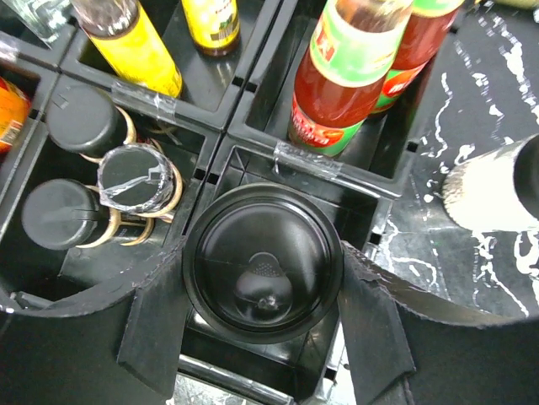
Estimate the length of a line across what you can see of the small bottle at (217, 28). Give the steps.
Physical size ≈ 4.2 cm
Edges: (189, 28), (239, 28)
Size in pixels = 239 − 189 = 50 px
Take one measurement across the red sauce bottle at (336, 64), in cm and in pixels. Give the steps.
Physical size ≈ 4.2 cm
Edges: (306, 52), (382, 83)
Size in pixels = √((382 − 306)² + (83 − 52)²) = 82 px
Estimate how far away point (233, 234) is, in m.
0.12
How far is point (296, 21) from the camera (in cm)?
25.0
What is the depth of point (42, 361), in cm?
5.2
